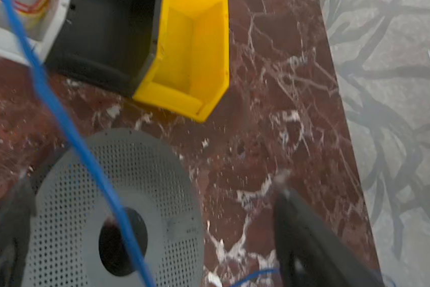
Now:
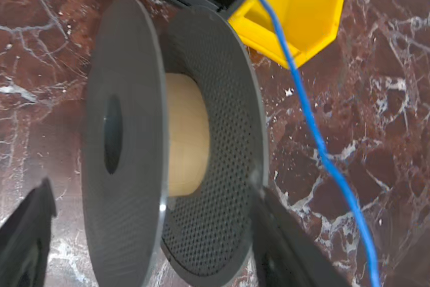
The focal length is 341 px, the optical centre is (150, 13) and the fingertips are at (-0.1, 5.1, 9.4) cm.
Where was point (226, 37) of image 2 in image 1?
[140, 103]
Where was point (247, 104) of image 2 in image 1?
[170, 163]
